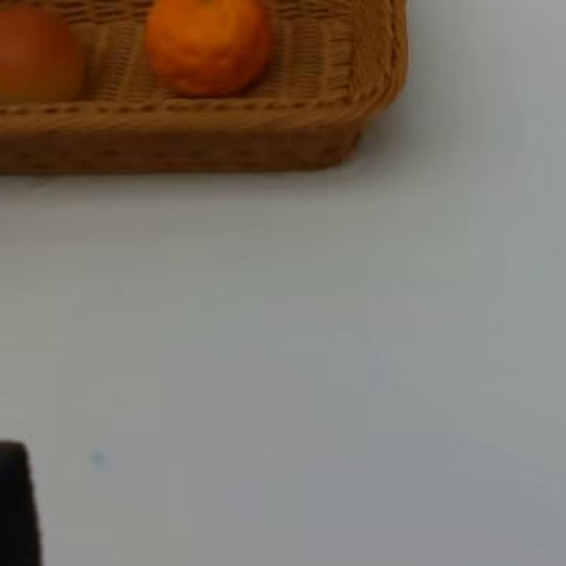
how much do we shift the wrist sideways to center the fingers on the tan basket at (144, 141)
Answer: 11.1cm left.
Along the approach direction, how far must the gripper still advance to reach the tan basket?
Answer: 40.1cm.
